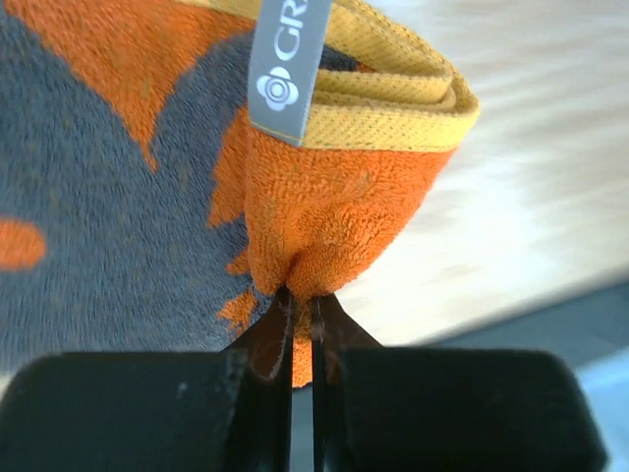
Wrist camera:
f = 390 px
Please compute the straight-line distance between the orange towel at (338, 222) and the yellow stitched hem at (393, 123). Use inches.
1.3 in
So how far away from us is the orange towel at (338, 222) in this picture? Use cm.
11.4 cm
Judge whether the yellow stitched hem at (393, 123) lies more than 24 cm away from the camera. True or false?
false
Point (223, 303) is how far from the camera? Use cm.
15.1 cm
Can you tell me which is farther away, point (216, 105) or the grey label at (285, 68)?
point (216, 105)
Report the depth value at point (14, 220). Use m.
0.124 m
